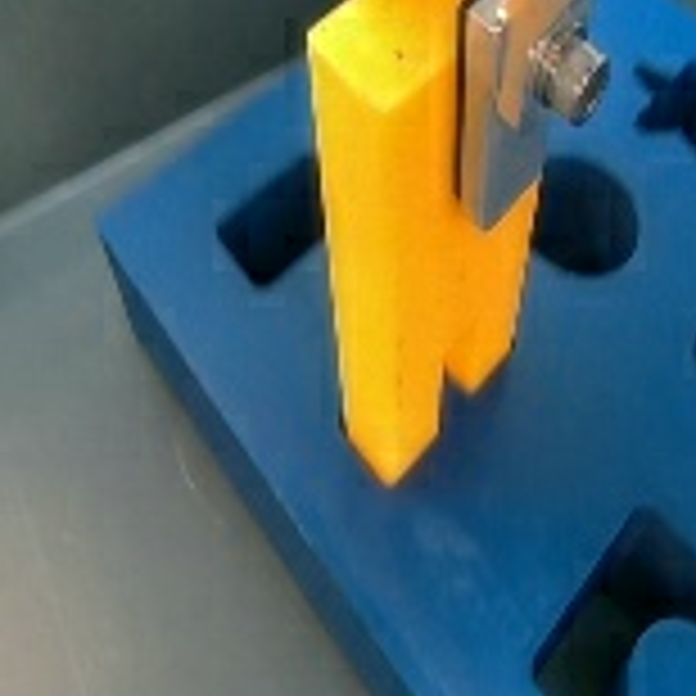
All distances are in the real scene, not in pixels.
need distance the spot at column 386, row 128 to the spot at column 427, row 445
Around 0.092 m.
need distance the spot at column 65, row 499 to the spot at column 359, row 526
Around 0.116 m.
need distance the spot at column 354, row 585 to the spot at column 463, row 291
Around 0.062 m.
